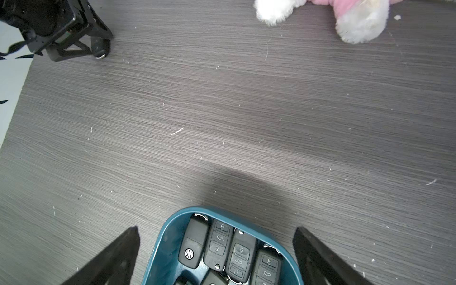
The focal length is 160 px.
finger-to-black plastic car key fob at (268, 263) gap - 14.4 centimeters
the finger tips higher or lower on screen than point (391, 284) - higher
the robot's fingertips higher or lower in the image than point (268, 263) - higher
